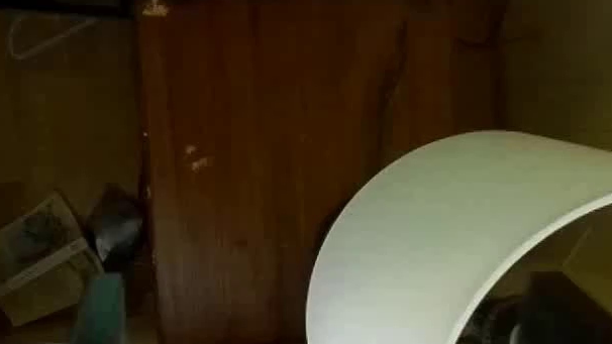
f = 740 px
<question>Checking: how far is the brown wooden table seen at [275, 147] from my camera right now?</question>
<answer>92.0cm</answer>
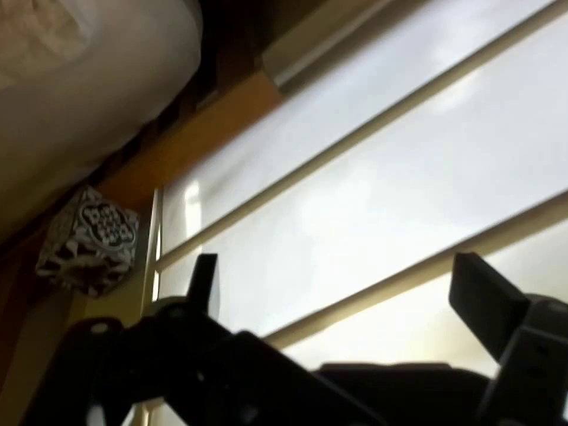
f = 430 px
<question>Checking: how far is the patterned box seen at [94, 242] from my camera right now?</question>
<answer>64.7cm</answer>
